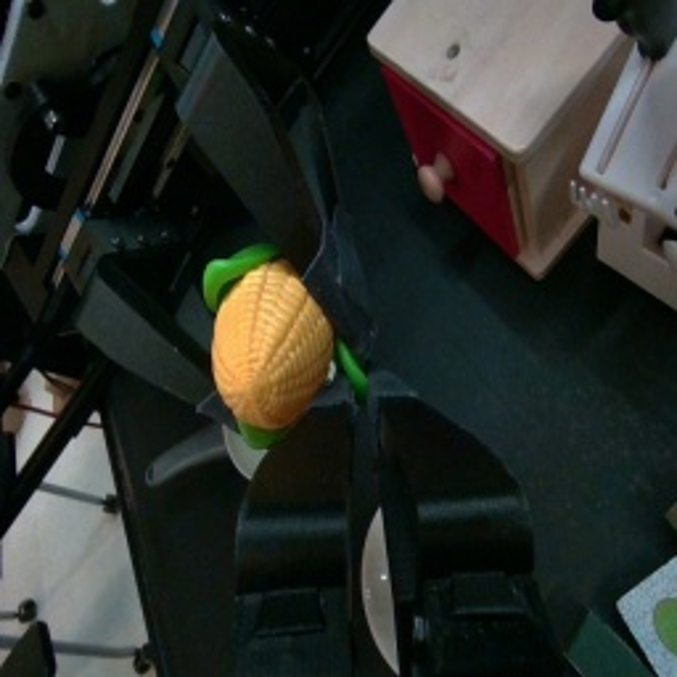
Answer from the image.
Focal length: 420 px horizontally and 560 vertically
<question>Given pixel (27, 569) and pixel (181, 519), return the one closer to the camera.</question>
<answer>pixel (181, 519)</answer>
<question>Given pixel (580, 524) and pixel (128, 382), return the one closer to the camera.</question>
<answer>pixel (580, 524)</answer>
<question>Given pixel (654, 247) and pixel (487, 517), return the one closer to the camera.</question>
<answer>pixel (487, 517)</answer>
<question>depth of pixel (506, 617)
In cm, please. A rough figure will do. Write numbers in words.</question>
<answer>seven centimetres</answer>
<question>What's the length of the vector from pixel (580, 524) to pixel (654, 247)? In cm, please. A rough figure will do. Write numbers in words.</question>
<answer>thirteen centimetres</answer>
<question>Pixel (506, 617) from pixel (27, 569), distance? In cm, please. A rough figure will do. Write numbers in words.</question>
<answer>two hundred twenty-three centimetres</answer>
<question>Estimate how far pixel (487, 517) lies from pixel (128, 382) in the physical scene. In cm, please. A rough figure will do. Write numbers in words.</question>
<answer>fifty-two centimetres</answer>
